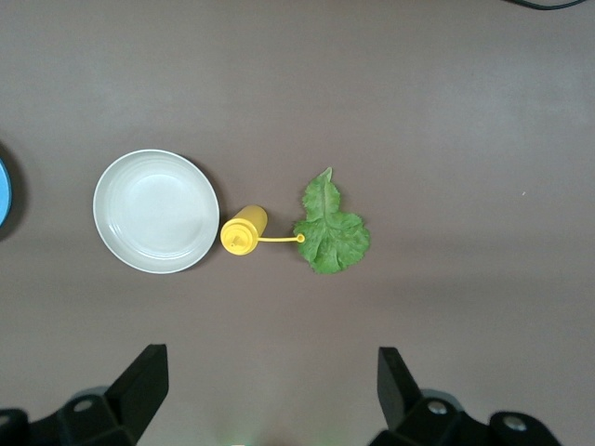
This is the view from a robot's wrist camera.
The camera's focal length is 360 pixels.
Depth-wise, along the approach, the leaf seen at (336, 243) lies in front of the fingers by 42.3 centimeters.
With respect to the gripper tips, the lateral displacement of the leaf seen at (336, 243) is 7.4 centimeters right.
